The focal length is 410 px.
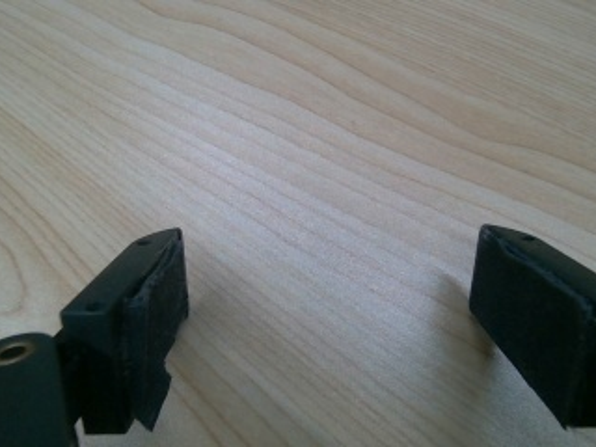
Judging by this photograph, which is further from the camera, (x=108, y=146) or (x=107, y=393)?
(x=108, y=146)

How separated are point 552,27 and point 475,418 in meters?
0.153

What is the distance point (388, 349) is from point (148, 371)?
57 millimetres

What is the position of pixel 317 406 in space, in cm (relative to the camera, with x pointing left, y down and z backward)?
(-0.4, 4.2, -9.3)

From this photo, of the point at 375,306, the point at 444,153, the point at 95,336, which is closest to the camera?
the point at 95,336

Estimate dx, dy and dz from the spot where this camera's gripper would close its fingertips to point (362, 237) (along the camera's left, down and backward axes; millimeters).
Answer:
(-10, -3, -2)

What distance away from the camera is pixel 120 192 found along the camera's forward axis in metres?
0.122

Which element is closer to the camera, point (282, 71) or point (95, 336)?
point (95, 336)

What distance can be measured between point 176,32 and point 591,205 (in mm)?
157

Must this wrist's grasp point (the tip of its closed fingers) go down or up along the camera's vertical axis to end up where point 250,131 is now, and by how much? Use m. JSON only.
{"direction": "up", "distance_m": 0.037}

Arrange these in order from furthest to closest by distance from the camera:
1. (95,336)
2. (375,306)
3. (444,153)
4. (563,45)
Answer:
(563,45) → (444,153) → (375,306) → (95,336)

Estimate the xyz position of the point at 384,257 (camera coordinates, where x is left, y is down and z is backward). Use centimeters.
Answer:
(-2.4, 0.9, -11.1)

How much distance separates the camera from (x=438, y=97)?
0.141 meters

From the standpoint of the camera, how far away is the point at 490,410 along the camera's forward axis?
92mm

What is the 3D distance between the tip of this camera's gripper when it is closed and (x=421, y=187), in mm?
35

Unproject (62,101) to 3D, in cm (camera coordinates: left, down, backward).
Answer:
(8.3, -4.3, -14.1)

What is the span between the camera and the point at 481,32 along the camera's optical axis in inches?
6.25

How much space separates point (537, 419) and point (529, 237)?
43mm

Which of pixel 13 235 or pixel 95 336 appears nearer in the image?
pixel 95 336

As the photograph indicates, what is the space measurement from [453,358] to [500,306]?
25 mm

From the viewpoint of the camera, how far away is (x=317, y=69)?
0.148m

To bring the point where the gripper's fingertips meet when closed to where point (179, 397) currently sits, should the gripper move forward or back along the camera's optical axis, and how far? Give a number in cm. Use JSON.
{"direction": "back", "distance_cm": 1.9}

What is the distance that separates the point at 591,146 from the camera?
130mm

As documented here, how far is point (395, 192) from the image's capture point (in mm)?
121

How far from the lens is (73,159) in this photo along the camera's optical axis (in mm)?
128

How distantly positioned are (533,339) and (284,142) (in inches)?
3.50

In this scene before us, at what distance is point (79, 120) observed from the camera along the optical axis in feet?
0.448
